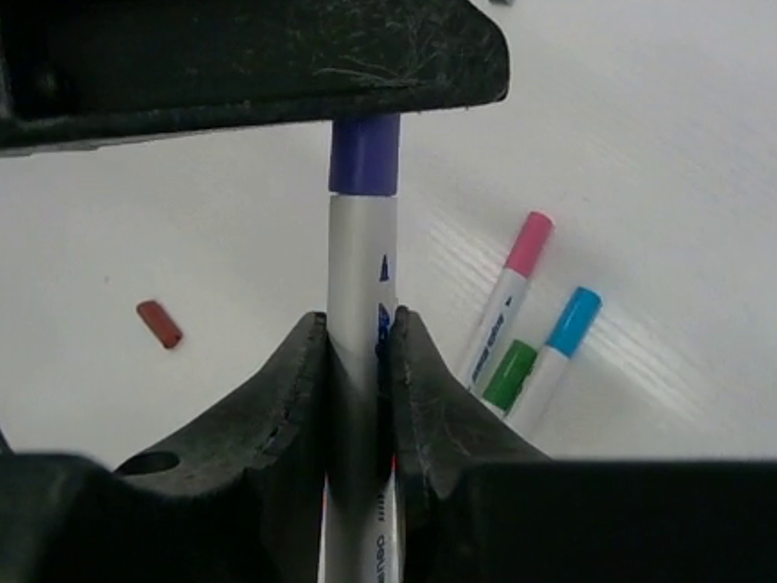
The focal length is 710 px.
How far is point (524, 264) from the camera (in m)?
0.320
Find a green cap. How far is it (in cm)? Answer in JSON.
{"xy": [505, 384], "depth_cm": 30.5}
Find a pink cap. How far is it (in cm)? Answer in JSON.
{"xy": [537, 228], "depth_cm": 32.4}
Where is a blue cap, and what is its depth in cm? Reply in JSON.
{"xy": [576, 318], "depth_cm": 30.4}
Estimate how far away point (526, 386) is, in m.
0.302
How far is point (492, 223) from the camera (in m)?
0.338
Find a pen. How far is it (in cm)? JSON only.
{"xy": [366, 144], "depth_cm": 12.0}
